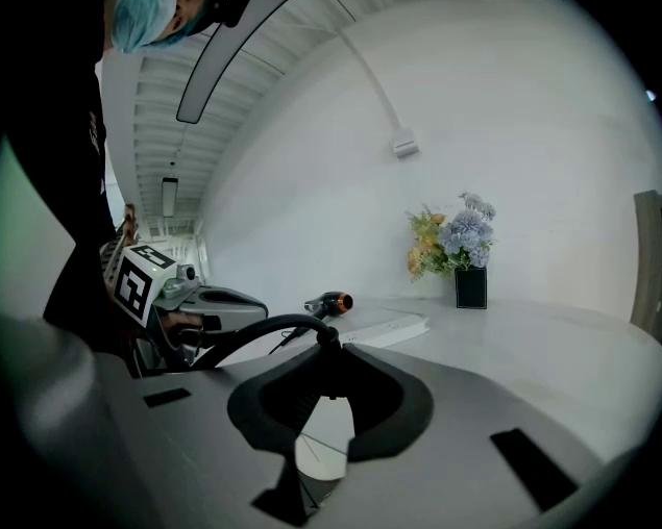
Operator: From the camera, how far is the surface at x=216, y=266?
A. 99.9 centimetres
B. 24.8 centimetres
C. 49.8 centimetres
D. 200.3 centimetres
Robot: D
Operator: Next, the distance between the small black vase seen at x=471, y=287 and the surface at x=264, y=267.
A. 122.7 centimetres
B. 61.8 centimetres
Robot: A
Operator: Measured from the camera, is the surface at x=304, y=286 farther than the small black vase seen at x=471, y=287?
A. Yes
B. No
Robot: A
